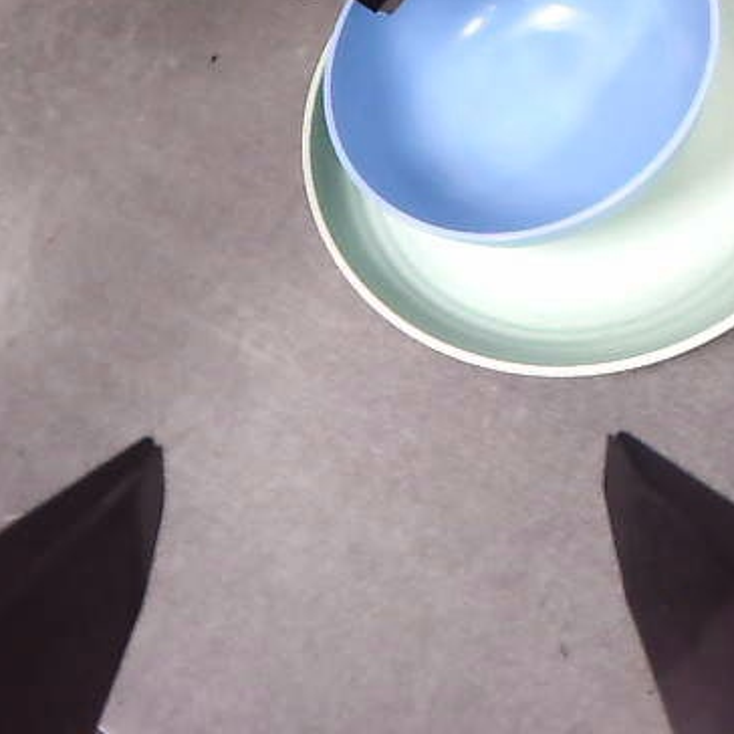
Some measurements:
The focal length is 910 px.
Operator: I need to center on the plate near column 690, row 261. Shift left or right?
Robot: right
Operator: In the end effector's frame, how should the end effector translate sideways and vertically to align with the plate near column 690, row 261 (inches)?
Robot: right 4.3 / down 2.0
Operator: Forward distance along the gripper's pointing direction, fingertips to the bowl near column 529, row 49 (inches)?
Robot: 10.7
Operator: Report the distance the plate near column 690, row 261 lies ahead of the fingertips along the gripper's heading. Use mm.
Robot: 196
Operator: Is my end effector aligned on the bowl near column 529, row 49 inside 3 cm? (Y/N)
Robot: N.
